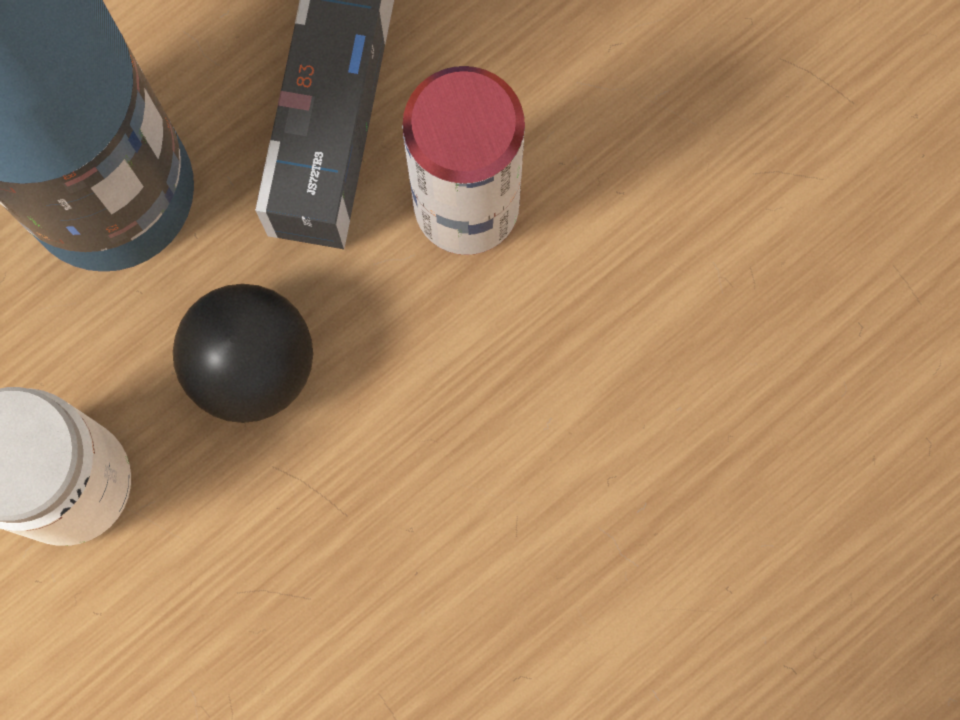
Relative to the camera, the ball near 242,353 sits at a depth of 0.792 m.
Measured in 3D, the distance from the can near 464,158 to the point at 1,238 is 0.271 m.
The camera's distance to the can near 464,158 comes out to 0.739 m.
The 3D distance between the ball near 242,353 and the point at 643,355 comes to 0.202 m.
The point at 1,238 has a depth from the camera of 0.871 m.
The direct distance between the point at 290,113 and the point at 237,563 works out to 0.220 m.
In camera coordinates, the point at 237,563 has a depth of 0.840 m.
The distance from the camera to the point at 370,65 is 0.845 m.
